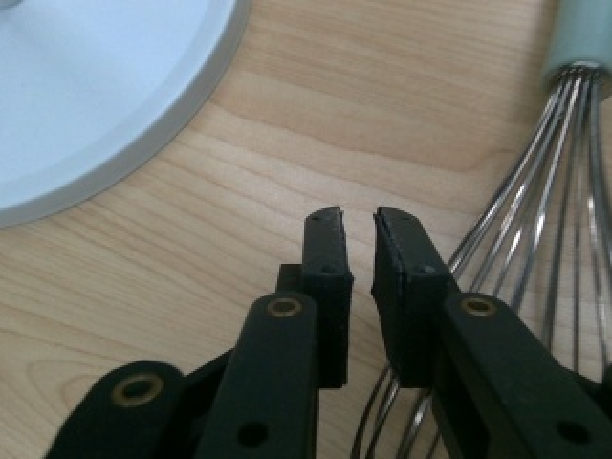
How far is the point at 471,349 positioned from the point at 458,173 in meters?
0.09

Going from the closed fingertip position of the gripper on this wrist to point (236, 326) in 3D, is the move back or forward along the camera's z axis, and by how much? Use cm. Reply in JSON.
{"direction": "forward", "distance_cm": 2.6}

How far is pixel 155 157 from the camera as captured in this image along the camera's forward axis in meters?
0.16

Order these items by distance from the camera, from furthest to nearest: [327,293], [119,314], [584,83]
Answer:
[119,314]
[584,83]
[327,293]

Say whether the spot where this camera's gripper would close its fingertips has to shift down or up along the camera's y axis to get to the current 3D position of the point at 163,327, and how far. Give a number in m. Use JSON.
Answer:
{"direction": "down", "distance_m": 0.026}

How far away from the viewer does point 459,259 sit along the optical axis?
13.0 centimetres

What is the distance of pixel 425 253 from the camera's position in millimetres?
81

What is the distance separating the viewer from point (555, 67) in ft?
0.42

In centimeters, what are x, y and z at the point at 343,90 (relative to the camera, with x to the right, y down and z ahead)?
(1.4, -5.2, 15.6)

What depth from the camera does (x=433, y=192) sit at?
13.8cm

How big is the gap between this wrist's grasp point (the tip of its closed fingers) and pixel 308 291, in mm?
37

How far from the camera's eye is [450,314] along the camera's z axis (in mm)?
68

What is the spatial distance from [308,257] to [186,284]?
0.249ft

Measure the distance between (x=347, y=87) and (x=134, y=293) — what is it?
107 mm

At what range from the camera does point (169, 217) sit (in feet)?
0.50

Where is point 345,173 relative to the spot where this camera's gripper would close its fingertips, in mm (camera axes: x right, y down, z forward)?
(-2, -26, 35)

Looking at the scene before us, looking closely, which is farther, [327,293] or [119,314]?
[119,314]

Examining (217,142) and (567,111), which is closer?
(567,111)

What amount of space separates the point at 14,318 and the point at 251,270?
0.09 m

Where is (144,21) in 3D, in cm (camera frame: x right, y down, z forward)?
(-6.4, -8.3, 16.9)

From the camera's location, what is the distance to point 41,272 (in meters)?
0.16

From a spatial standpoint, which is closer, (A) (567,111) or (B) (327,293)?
(B) (327,293)

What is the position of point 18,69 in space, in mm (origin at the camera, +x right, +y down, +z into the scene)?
(-115, -64, 174)

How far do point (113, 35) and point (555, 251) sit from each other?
0.597 feet

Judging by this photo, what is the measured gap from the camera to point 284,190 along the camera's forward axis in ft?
0.49

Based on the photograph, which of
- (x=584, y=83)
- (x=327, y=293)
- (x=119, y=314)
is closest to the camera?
(x=327, y=293)

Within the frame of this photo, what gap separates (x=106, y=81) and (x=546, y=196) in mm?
165
